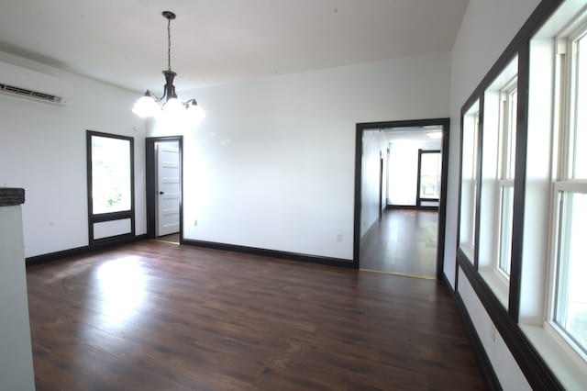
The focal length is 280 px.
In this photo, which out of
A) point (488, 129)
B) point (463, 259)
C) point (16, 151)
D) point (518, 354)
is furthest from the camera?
point (16, 151)

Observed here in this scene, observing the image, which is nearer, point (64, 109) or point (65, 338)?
point (65, 338)

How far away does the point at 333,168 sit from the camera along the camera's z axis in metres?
4.34

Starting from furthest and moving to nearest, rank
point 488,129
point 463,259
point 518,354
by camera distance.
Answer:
point 463,259 > point 488,129 > point 518,354

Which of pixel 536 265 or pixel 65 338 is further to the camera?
pixel 65 338

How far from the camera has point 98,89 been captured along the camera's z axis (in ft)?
16.2

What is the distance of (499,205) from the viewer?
212cm

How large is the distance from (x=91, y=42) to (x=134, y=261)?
3.13m

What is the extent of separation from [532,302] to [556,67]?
3.65 ft

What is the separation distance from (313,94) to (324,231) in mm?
2152

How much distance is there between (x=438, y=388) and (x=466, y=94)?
258cm

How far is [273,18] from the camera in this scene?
9.62 ft

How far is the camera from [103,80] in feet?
16.1

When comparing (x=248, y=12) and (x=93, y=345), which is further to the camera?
(x=248, y=12)

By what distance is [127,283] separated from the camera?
363 centimetres

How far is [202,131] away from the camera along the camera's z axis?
17.5 ft

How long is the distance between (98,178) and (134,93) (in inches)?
70.8

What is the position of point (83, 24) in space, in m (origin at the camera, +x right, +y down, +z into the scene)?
(-2.27, -1.85, 3.05)

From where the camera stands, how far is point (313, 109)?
4402 mm

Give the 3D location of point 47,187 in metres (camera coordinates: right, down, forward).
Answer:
(-3.79, -0.12, 4.35)

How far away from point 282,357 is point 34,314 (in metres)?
2.53

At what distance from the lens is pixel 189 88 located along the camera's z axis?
538cm

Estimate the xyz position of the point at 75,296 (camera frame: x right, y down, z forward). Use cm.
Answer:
(-247, 115, 321)
